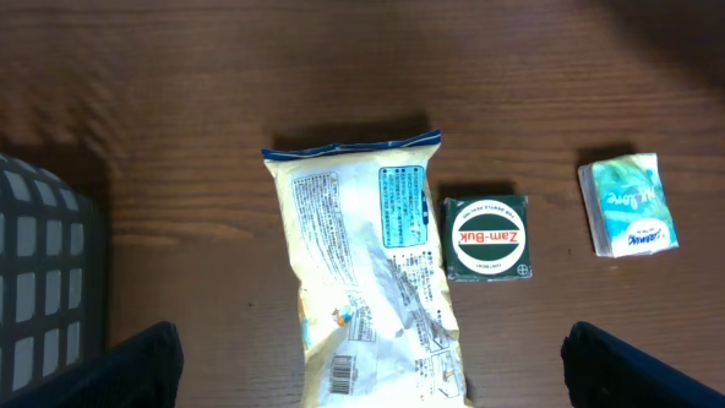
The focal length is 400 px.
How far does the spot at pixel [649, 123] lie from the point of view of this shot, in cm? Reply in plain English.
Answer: The spot at pixel [649, 123] appears at a camera distance of 32.8 centimeters.
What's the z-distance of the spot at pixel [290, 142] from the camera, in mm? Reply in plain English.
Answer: The estimated depth of the spot at pixel [290, 142] from the camera is 332 millimeters.
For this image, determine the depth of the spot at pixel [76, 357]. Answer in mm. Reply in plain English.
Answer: Looking through the camera, the spot at pixel [76, 357] is about 270 millimeters away.
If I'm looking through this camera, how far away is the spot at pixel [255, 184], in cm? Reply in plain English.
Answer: The z-distance from the camera to the spot at pixel [255, 184] is 32.8 centimeters.
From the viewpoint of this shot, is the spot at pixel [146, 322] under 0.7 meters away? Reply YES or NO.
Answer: YES
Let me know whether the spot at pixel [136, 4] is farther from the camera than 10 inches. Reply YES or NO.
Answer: YES
